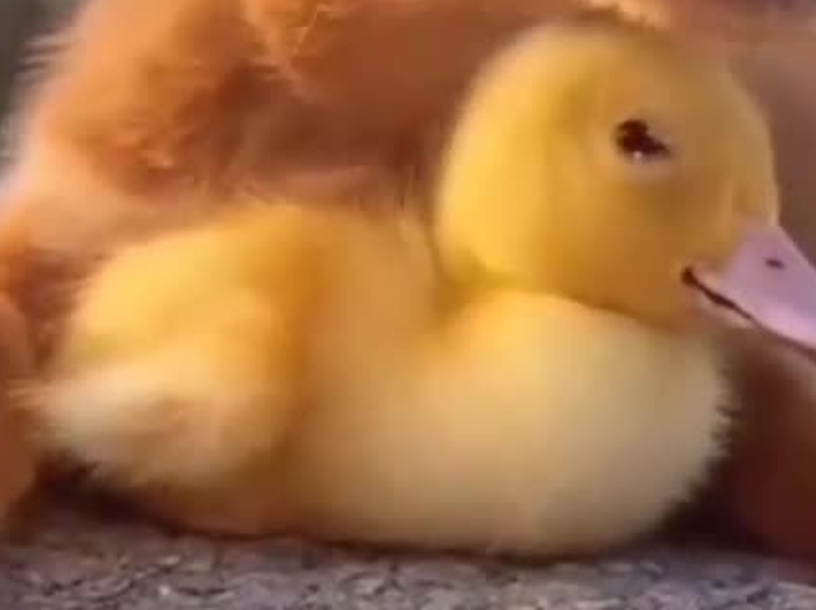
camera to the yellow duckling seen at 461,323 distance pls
16.5 inches
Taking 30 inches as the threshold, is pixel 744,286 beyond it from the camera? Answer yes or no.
No
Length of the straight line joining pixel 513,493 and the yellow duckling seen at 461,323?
0.8 inches
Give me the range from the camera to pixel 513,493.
16.2 inches
